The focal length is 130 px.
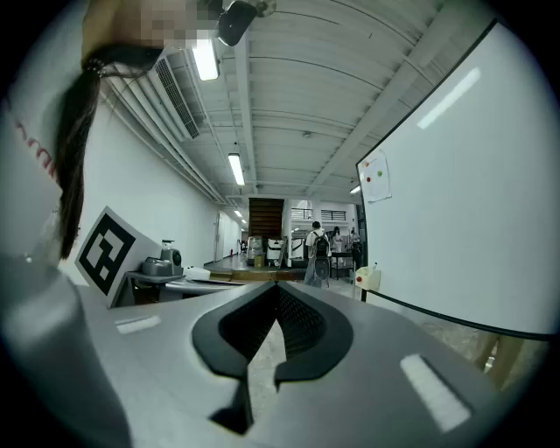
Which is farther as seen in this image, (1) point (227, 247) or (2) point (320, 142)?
(1) point (227, 247)

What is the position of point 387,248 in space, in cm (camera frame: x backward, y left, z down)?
(-54.9, -53.0, 14.6)

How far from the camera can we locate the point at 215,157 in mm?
2236

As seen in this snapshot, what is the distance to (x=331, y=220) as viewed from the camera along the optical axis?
4179 mm

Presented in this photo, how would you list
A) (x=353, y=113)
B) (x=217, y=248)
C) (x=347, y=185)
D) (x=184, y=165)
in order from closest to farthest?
(x=353, y=113)
(x=184, y=165)
(x=347, y=185)
(x=217, y=248)

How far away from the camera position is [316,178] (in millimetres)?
3084

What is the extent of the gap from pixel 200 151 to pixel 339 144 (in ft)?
8.012

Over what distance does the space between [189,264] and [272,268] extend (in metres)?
2.169

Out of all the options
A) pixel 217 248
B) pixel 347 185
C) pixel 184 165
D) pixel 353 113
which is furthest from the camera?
pixel 217 248

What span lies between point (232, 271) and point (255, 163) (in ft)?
8.741

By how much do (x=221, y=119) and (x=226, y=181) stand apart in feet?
6.456

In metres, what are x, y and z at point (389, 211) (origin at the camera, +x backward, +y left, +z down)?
(-0.535, -0.527, -0.041)

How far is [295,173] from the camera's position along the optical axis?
2.953 m

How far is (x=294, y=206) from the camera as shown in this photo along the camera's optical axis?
3.956 meters

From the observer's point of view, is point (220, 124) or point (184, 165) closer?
point (220, 124)

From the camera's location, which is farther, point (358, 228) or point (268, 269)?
point (358, 228)

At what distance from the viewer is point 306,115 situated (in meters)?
1.434

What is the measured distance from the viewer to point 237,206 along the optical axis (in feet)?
13.437

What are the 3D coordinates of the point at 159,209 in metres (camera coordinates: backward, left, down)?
(-1.767, 2.064, -0.174)

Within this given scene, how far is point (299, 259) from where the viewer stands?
11.377ft

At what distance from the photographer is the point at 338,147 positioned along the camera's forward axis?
6.570ft

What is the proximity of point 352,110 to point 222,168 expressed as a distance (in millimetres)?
2585

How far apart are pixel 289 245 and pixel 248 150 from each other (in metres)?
2.632
